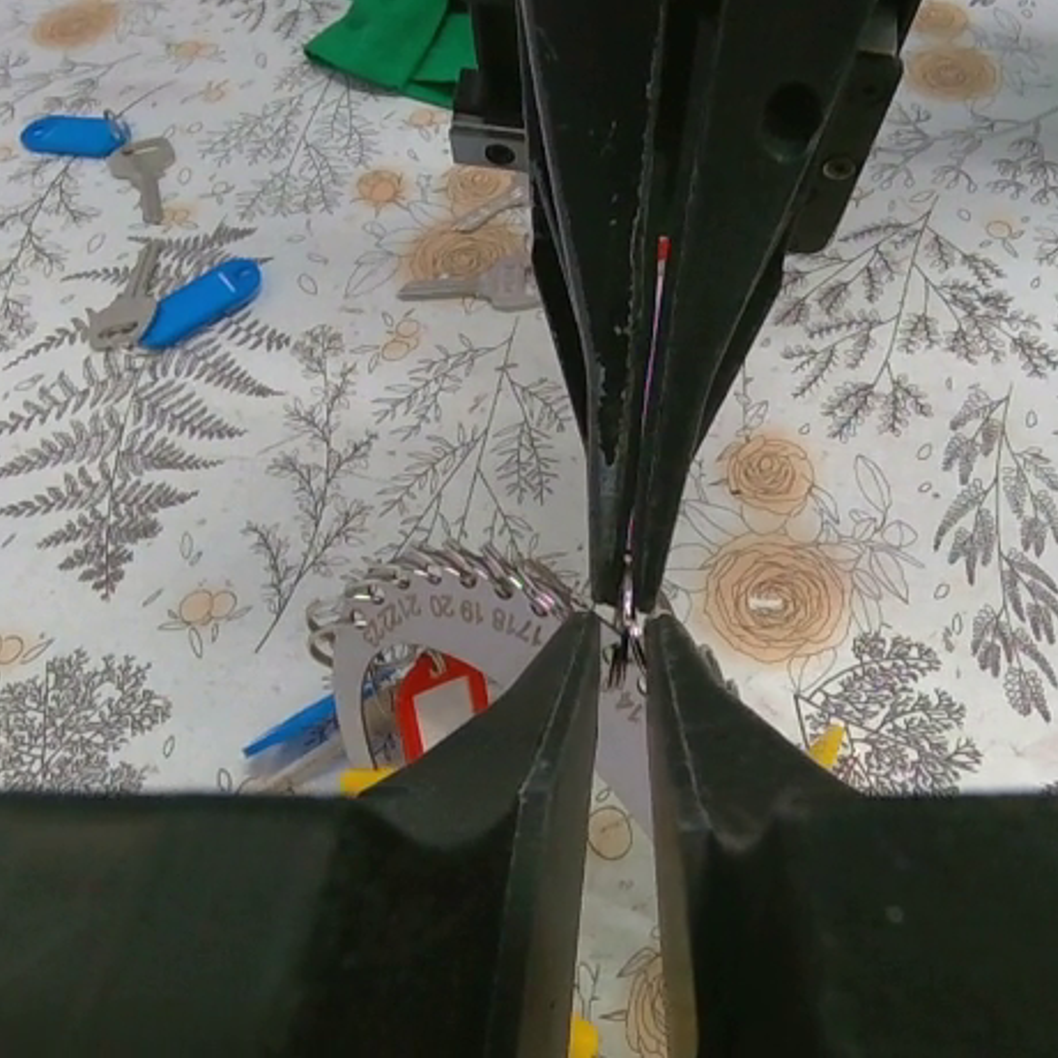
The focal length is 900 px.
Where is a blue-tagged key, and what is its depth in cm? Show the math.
Location: (217, 293)
Endpoints: (144, 333), (259, 271)
Size in the image = sqrt((259 - 144)^2 + (333 - 271)^2) = 131 px
Real size ≈ 4.4 cm
Depth = focal length * real size / size in the image = 900 * 4.4 / 131 = 30.2 cm
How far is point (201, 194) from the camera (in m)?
0.35
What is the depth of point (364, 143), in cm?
36.1
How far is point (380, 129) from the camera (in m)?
0.36
